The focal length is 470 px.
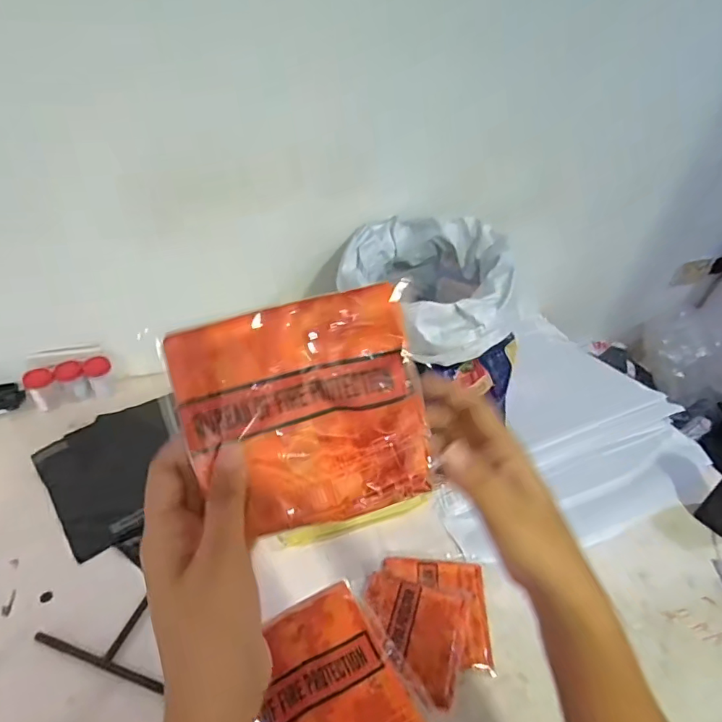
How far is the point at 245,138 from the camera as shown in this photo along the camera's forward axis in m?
0.727

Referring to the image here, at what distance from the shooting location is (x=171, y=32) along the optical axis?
660 millimetres

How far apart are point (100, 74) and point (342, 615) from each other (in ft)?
2.421

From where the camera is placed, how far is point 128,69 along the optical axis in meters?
0.661

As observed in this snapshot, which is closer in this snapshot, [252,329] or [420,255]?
[252,329]

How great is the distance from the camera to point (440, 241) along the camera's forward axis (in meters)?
0.860

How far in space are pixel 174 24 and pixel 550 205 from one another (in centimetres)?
102.0

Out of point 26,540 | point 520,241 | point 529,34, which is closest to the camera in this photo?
point 26,540

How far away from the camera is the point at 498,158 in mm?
1363

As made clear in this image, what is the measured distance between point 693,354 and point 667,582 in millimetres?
902

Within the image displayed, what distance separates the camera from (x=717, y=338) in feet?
4.209

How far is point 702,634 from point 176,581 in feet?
2.303

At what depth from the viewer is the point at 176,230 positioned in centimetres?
74.4

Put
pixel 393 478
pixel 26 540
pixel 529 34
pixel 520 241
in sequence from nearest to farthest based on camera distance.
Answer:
pixel 393 478, pixel 26 540, pixel 529 34, pixel 520 241

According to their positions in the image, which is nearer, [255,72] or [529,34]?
[255,72]

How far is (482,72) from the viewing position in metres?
1.298

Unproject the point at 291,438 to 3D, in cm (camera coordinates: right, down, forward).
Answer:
(-3.6, 4.1, 25.0)

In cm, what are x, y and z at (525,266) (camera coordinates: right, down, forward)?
(50.7, -29.1, 146.0)

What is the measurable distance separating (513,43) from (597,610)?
135.1cm

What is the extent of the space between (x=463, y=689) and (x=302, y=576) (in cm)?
22.9

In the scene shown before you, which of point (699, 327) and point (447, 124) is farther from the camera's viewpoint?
point (447, 124)

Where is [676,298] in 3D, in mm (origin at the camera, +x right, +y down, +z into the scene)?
(882, -175, 1327)

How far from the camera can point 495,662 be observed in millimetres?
551
